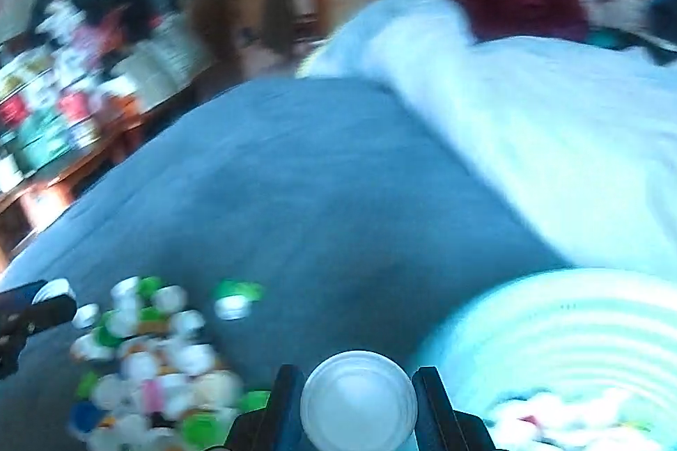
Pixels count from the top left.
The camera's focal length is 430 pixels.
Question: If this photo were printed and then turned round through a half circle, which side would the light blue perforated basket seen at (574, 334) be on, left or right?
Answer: Left

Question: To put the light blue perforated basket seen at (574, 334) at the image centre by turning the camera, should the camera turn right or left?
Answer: Right

